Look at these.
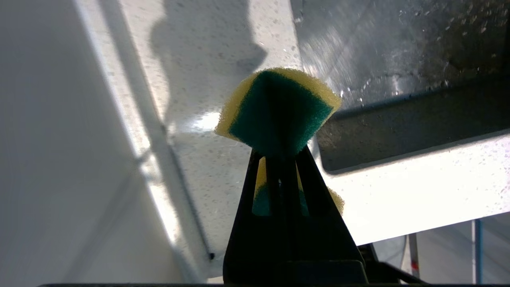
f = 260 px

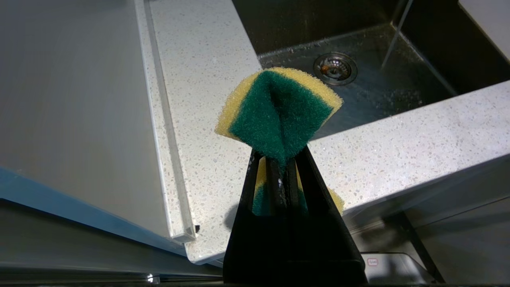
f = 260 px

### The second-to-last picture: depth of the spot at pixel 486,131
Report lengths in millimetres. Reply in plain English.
Its depth is about 285mm.

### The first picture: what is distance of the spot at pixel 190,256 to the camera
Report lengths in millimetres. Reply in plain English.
That's 276mm.

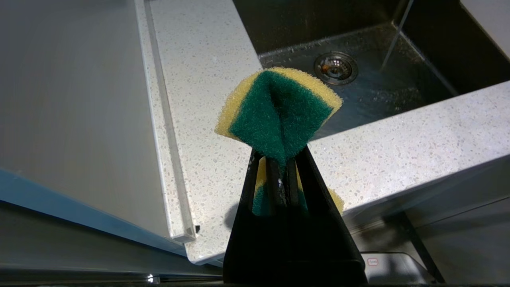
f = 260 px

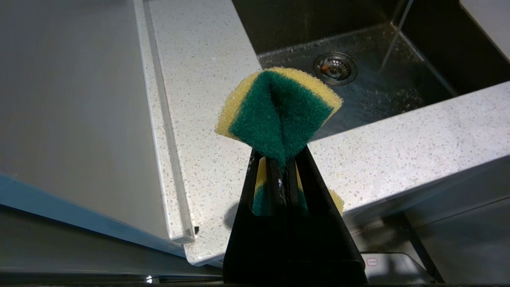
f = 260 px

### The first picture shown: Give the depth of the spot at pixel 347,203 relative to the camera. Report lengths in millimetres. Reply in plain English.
Maybe 285mm.

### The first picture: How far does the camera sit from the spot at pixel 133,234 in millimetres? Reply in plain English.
It's roughly 216mm from the lens.

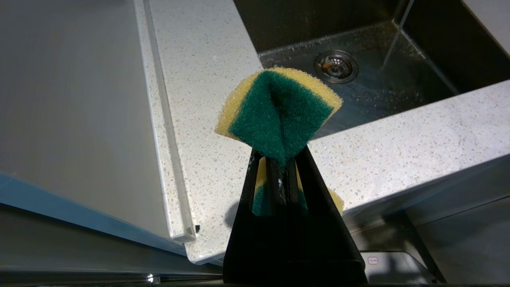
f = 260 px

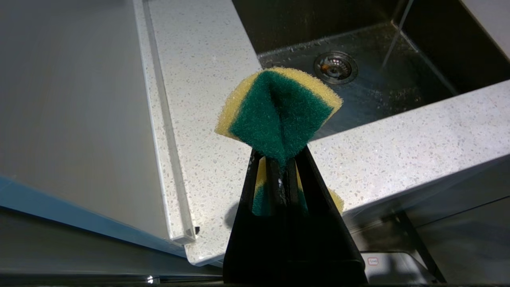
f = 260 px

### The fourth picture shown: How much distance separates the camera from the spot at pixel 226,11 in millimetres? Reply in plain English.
Roughly 438mm from the viewpoint.

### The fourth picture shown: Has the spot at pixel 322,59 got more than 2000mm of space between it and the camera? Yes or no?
no

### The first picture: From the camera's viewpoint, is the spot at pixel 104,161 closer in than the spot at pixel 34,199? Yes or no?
no

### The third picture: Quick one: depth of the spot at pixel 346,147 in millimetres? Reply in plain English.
About 327mm from the camera.

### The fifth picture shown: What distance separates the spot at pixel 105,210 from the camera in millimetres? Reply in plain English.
The camera is 154mm from the spot at pixel 105,210.

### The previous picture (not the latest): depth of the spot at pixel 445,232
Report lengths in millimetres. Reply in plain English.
Looks like 820mm.

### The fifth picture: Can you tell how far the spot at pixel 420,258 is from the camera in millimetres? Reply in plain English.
It's roughly 945mm from the lens.

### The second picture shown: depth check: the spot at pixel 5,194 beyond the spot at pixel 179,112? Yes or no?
no

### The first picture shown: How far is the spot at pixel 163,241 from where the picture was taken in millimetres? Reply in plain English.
The spot at pixel 163,241 sits about 258mm away.

